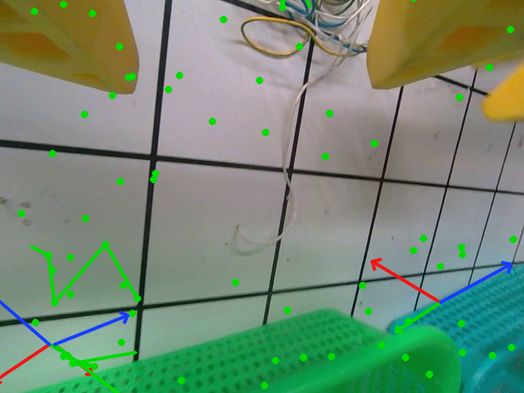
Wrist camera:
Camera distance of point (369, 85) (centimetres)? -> Roughly 26.0 cm
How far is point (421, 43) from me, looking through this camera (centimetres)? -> Roughly 6.6 cm
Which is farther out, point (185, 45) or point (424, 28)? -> Point (185, 45)
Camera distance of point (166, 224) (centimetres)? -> Roughly 20.8 cm
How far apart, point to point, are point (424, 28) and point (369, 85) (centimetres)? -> Roughly 20.9 cm
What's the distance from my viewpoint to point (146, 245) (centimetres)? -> Roughly 20.5 cm
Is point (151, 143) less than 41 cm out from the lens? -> Yes
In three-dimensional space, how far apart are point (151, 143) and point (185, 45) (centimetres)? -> Roughly 6.1 cm
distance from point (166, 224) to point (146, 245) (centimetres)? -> Roughly 1.8 cm
